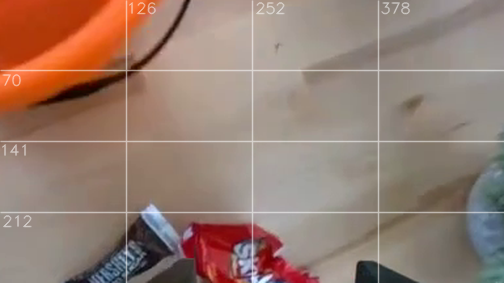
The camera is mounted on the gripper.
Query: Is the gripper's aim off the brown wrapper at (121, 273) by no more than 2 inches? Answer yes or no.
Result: No.
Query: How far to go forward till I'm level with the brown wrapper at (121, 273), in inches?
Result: 4.6 inches.
